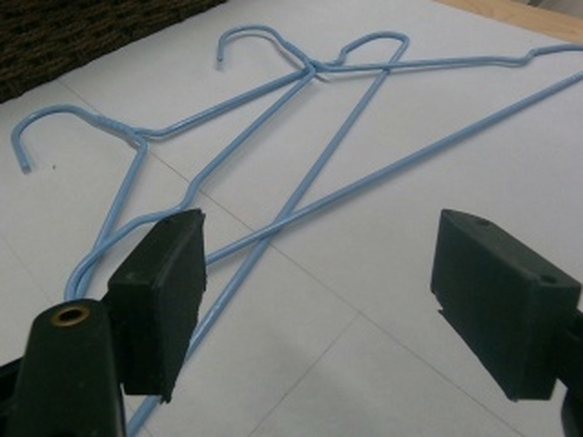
1. Please tell me the depth of the spot at <215, 132> as seen from the camera.
255 mm.
2. Give me the range from the camera to the spot at <288, 64>.
305 mm.
3. Distance of the spot at <177, 150> from the lens?
244 mm.
4. Would the spot at <472, 288> be more than 130 mm from the camera in this shot?
No.
5. How far into the scene is the spot at <388, 275>, counting from the camera?
186 mm.
6. Is the spot at <10, 281> less than 400 mm away from where the picture was taken?
Yes.
7. How far away from the viewer does the spot at <478, 60> sit?
299 mm.
